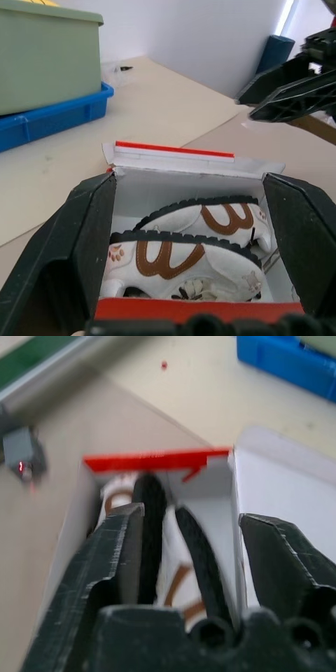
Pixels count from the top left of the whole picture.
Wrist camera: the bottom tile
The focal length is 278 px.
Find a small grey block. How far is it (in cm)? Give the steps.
Pixel: (22, 451)
Endpoints: (12, 431), (34, 475)
Size in the image = sqrt((34 - 12)**2 + (475 - 431)**2) = 49 px
Physical size ~ 6.3 cm
Distance from the camera = focal length * physical size / size in the image = 278 * 6.3 / 49 = 35.7 cm
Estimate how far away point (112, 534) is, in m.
0.070
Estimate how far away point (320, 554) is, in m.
0.068
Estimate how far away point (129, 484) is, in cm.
23.6
